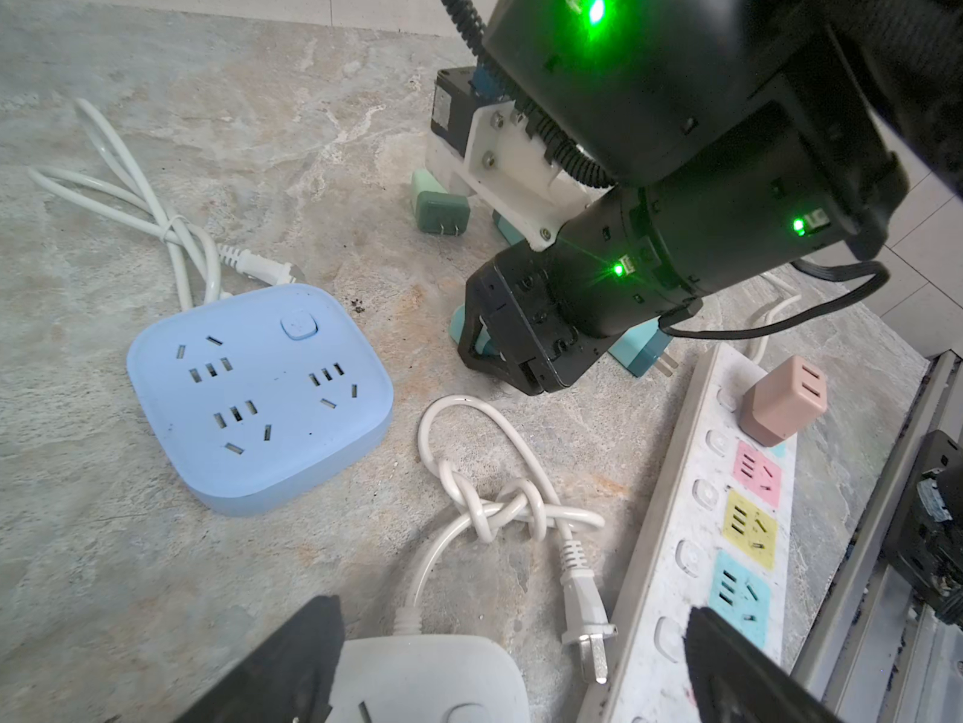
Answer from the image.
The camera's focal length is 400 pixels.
[request] Lateral offset, tool tip to the blue square socket block at (261, 384)? [centimetres] Just the number. Count left as positive.
[reply] 11.7
[request] Lateral offset, tool tip to the long white power strip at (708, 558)? [centimetres] Just the number. Count left as positive.
[reply] -10.9
[request] How far forward along the gripper's axis does the long white power strip sit relative to the gripper's fingertips? [centimetres] Just the number.
[reply] 9.5
[request] Along the line the hand is pointing, how far ahead of the fingertips does the blue square socket block at (261, 384) lie? [centimetres] Just the number.
[reply] 11.1
